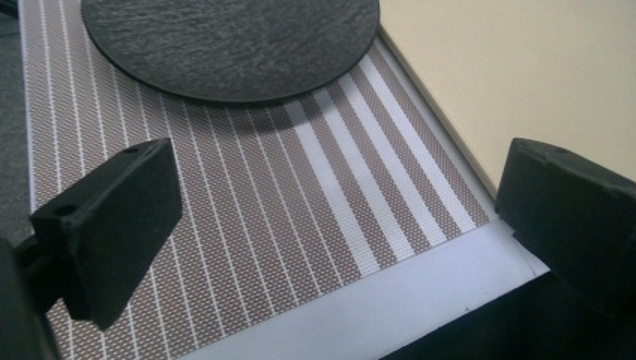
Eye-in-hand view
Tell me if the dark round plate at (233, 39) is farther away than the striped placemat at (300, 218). yes
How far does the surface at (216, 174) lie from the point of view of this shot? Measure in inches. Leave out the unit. 7.6
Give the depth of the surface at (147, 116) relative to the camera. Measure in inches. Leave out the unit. 8.0
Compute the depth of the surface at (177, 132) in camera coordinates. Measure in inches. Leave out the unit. 7.9
